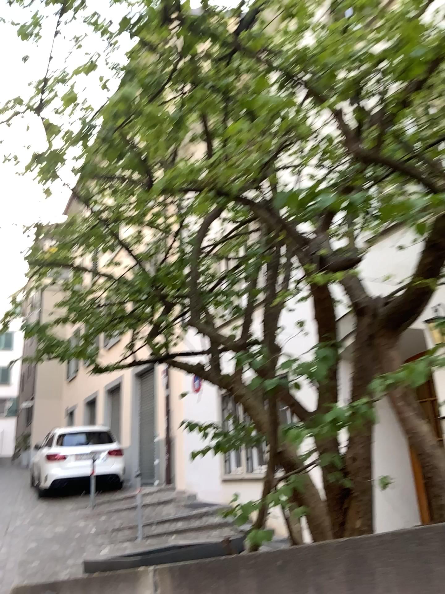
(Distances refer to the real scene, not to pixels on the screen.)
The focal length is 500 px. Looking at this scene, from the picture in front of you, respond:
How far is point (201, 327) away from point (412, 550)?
135cm

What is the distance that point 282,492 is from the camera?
79.6 inches

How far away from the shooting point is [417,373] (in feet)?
3.36

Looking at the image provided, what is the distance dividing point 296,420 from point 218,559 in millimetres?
672

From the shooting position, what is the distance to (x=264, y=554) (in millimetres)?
1349

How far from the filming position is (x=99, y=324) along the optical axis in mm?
2521

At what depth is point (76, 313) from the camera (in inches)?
97.8

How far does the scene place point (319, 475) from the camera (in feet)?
6.09

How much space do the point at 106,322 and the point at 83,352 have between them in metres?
0.25

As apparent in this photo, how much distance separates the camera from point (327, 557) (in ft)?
3.90

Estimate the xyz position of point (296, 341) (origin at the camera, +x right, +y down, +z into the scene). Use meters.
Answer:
(0.44, 0.28, 3.00)

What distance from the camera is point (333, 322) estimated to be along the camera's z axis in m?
1.76

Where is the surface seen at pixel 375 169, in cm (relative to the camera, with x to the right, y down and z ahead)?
(57, -48, 188)

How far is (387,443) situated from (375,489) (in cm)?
15

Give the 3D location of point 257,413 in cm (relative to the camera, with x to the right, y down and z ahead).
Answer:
(15, 54, 227)

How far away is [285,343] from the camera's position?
3010 mm
